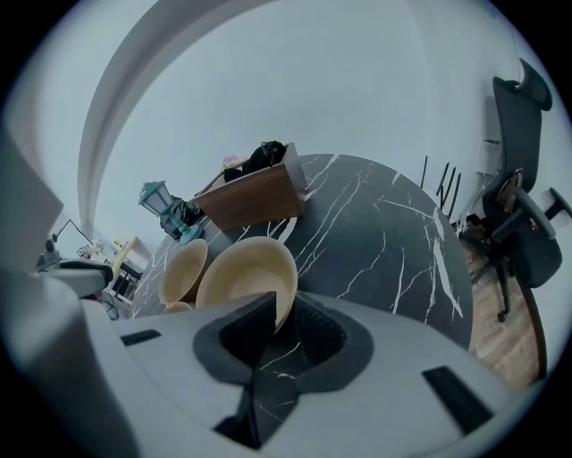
Estimate the true distance between point (332, 110) and point (248, 246). Tell me briefly.
Roughly 21.1in in a straight line.

How far back from the lens is point (183, 170)? Tell me briefly.
Roughly 21.4in.

Point (248, 246) — depth? Tell me briefly.
Roughly 6.0in.

